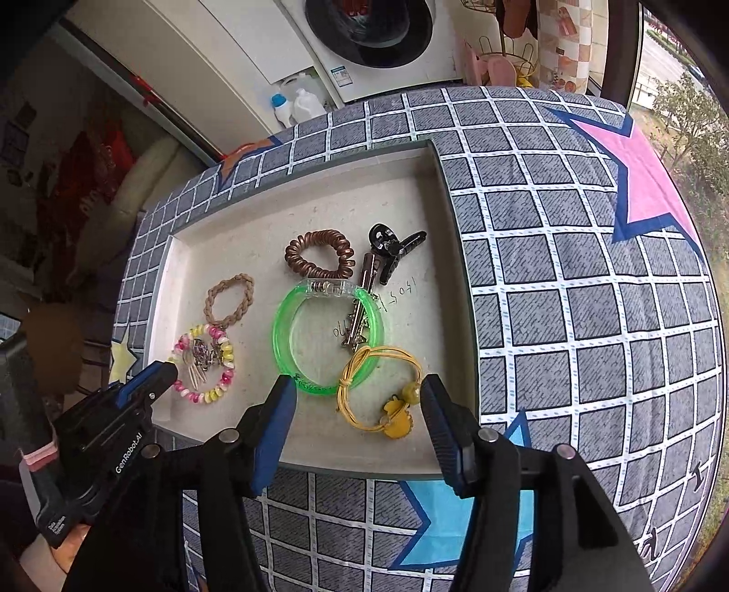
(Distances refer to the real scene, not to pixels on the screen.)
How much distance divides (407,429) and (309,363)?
0.258 feet

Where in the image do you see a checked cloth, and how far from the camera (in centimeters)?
(570, 273), 14.1 centimeters

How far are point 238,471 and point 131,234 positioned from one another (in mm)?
1205

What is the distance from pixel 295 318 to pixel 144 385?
0.429ft

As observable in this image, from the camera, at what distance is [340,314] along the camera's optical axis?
0.188 meters

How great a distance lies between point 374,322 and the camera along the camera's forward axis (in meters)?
0.163

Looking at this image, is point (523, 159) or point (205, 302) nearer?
point (523, 159)

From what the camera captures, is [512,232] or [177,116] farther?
[177,116]

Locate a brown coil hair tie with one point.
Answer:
(319, 238)

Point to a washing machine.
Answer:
[374,46]

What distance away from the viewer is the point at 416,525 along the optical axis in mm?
135

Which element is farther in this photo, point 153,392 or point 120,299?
point 120,299

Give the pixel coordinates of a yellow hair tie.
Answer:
(397, 421)

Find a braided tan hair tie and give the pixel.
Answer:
[242,279]

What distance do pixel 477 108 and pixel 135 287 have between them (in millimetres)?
503

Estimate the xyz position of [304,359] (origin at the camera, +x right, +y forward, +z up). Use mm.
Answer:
(-36, 188, -33)

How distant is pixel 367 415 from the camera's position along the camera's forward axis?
0.164 meters

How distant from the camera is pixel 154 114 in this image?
2.270ft

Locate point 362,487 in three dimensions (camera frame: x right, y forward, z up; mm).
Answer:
(4, 155, -113)

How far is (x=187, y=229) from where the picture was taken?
0.255 metres

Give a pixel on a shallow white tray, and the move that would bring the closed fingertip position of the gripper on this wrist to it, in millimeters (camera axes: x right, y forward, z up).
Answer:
[452, 219], offset (54, 21, 89)

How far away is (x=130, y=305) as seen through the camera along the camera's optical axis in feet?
1.074

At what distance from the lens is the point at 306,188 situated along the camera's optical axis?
0.215 metres
